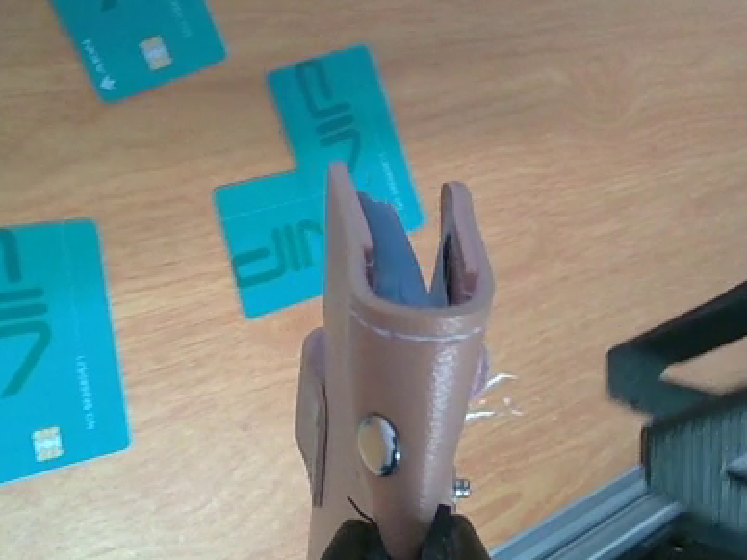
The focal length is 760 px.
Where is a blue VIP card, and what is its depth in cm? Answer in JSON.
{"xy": [22, 295], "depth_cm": 25.4}
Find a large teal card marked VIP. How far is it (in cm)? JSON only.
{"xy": [330, 99], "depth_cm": 32.0}
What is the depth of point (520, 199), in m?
0.388
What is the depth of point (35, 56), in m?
0.254
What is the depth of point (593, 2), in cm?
41.5
